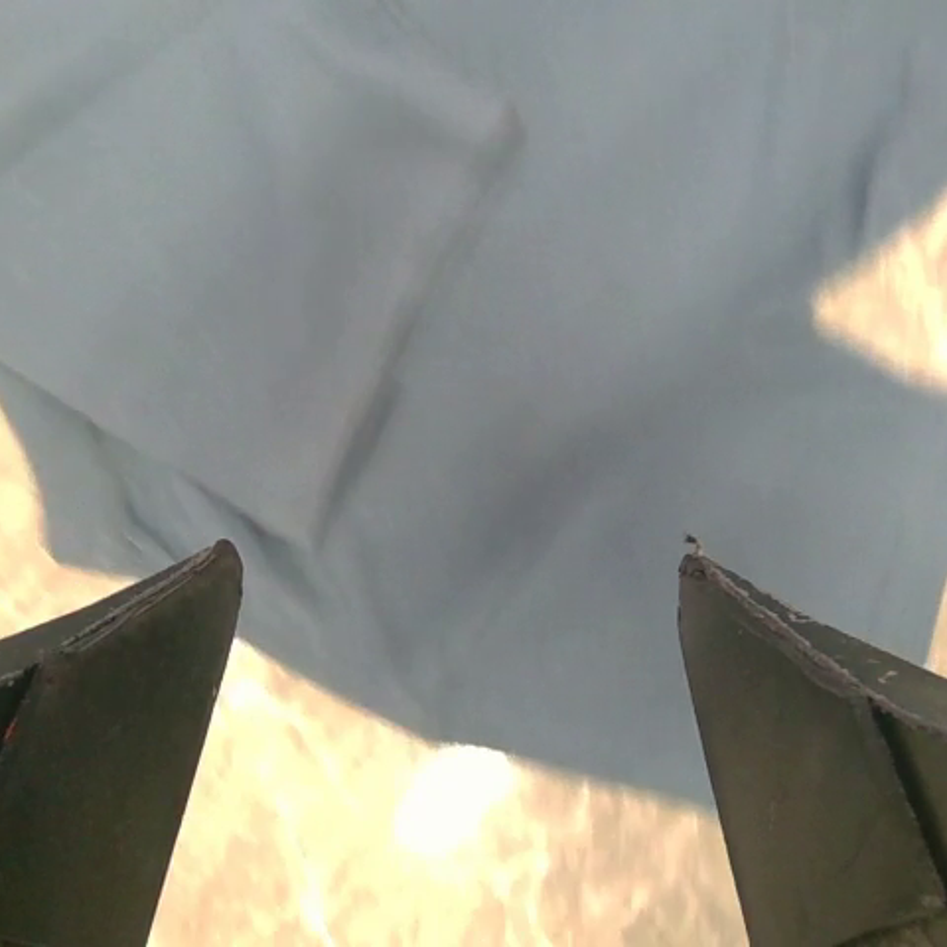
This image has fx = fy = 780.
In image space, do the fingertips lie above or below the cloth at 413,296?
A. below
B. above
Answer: A
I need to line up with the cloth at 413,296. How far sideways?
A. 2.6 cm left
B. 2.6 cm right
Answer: A
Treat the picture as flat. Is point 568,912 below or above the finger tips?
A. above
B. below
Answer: B
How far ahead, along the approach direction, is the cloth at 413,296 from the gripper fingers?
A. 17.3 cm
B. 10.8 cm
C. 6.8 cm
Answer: A
